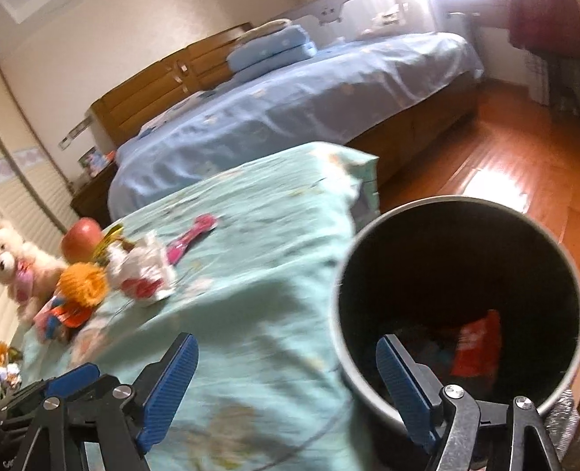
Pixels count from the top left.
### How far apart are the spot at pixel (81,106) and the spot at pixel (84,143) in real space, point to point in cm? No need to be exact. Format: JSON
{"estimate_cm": 35}

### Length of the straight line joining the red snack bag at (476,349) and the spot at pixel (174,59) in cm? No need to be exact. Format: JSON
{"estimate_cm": 275}

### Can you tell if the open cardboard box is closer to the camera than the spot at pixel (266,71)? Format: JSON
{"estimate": null}

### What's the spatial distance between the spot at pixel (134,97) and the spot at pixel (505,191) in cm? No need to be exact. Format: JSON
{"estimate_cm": 262}

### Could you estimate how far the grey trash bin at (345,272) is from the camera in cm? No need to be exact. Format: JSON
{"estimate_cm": 20}

